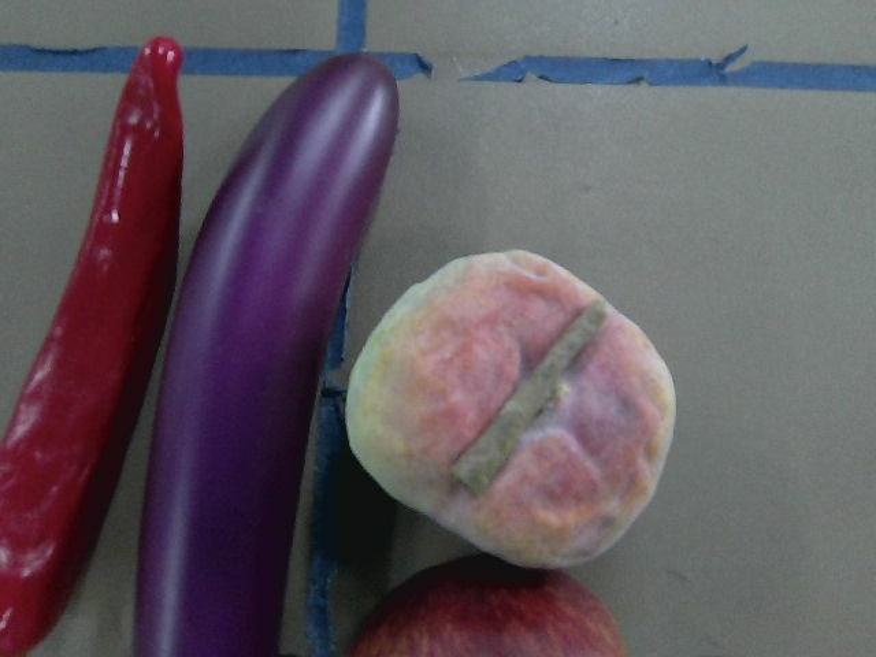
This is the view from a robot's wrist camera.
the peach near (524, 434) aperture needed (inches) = 2.9
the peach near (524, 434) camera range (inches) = 5.3
